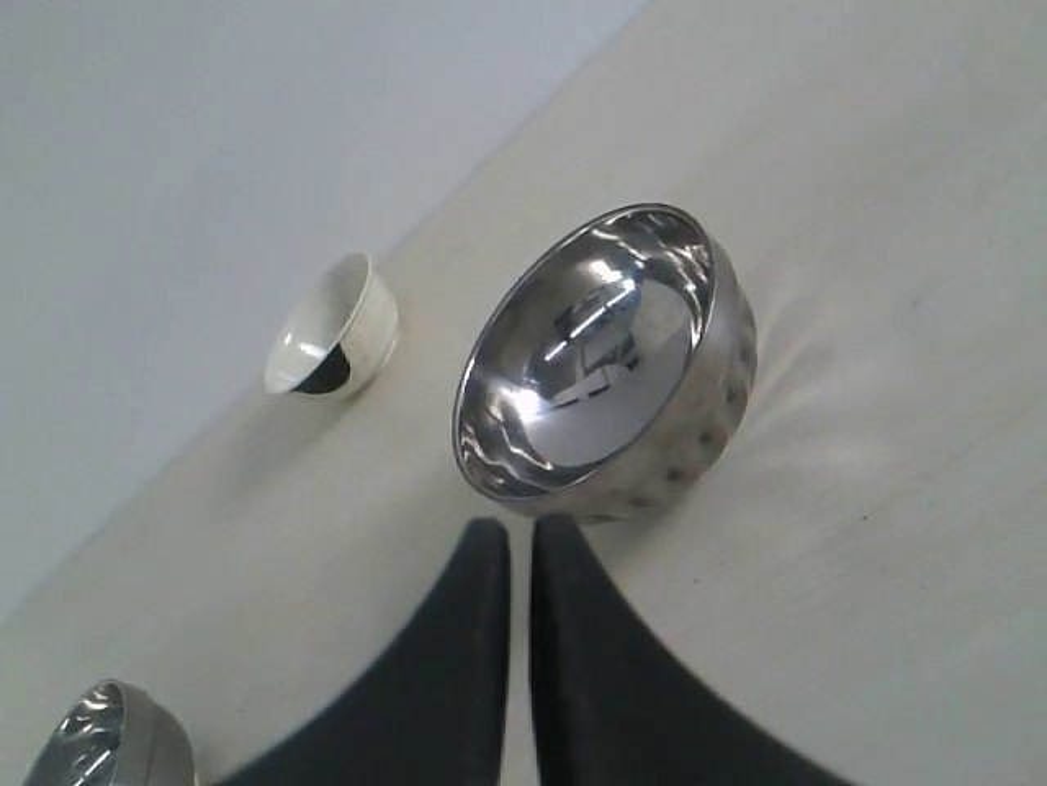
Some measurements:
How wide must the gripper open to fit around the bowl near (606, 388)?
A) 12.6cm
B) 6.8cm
A
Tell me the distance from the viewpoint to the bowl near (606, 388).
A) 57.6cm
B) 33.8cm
B
